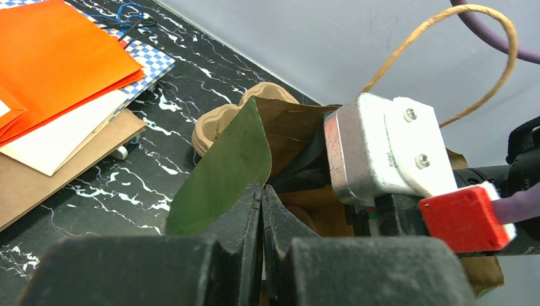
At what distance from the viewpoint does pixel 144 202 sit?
386 millimetres

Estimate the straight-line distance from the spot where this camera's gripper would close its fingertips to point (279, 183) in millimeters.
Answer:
91

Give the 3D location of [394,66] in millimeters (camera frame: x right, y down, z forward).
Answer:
(275, -189, 582)

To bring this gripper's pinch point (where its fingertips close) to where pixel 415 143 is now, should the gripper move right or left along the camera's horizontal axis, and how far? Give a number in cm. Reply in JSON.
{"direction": "right", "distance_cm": 6.0}

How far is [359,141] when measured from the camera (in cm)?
10.4

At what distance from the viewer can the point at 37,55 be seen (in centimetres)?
37.8

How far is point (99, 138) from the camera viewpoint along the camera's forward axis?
36.6cm

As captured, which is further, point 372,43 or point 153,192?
point 372,43

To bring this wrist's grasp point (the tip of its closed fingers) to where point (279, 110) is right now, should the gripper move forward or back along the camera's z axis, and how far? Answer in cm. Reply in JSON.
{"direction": "forward", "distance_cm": 4.8}

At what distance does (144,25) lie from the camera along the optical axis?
1.864 ft

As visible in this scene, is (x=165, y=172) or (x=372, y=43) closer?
(x=165, y=172)

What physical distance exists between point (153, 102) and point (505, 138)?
75.2 centimetres

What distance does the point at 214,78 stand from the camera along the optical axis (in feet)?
1.873

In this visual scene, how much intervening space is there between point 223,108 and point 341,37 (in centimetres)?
31.7

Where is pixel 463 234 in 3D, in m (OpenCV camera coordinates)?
(0.060, 0.024, 0.083)

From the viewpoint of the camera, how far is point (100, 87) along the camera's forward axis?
380 millimetres

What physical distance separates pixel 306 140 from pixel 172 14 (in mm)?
562

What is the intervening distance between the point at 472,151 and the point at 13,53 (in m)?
0.908

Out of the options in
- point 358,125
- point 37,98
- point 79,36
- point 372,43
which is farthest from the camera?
point 372,43

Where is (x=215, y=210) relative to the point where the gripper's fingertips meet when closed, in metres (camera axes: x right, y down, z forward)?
(-0.031, 0.019, 0.038)

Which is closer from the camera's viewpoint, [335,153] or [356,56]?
[335,153]

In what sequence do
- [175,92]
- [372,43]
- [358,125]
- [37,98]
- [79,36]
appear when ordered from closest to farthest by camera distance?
[358,125]
[37,98]
[79,36]
[175,92]
[372,43]

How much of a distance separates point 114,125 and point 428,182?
15.58 inches

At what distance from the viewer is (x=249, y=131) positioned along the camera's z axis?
0.569ft

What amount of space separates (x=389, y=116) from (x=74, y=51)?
0.459 m

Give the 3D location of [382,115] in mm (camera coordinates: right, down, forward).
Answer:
(46, -16, 107)

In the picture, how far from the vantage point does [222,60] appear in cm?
61.0
